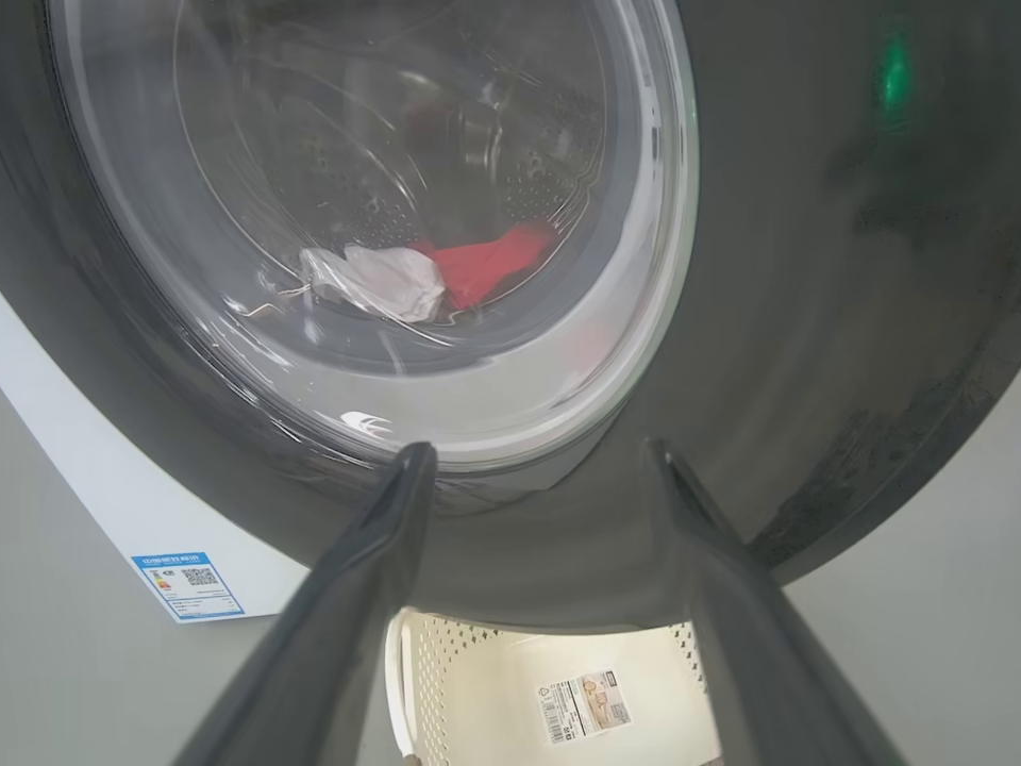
Give me the longest visible dimension of the white cloth at [388, 280]. [centimeters]
11.0

How much is the width of the white cloth at [388, 280] in centimeters?
5.2

the depth at the red garment at [473, 264] in centimeters?
44.2

Say the depth of the basket at [501, 698]. [centimeters]
52.6

